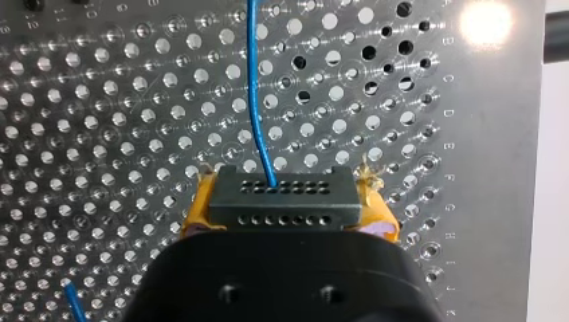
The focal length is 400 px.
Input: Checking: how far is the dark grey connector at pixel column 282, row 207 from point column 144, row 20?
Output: Roughly 0.180 m in a straight line.
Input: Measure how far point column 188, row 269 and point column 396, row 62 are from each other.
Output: approx 0.188 m
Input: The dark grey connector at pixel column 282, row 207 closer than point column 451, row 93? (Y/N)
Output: Y
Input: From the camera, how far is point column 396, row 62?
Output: Depth: 0.228 m.
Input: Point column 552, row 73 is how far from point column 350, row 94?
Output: I get 0.128 m.
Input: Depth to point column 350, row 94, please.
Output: Maybe 0.237 m.
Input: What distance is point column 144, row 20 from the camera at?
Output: The camera is 0.239 m from point column 144, row 20.
